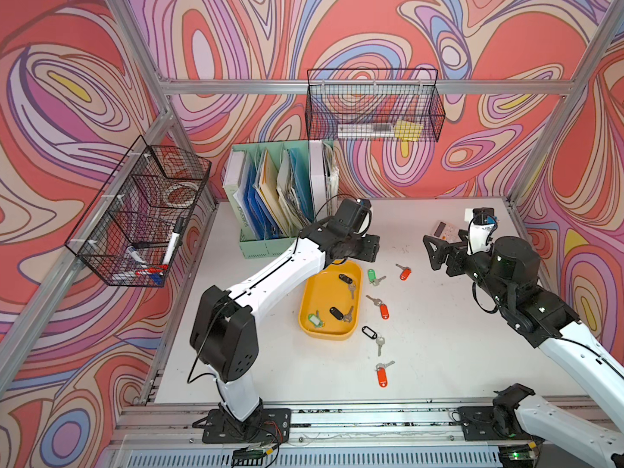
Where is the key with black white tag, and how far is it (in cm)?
(366, 329), 90.2 cm
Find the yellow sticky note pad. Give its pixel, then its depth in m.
(404, 129), 0.931 m
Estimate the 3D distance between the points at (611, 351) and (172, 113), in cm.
138.2
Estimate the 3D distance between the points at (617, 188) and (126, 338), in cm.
128.1
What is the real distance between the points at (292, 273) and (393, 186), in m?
0.787
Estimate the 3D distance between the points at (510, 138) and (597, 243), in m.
0.429
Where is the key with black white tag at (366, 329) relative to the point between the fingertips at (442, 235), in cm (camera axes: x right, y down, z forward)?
-16.3, 27.3, 18.3
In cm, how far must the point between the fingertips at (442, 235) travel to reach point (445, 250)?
10.1
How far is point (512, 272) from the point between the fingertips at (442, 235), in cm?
21.6
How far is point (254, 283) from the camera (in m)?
0.498
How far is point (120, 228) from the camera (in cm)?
71.6
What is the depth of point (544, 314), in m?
0.498
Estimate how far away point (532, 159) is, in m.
1.111
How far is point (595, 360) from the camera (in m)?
0.450
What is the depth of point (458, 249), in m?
0.615
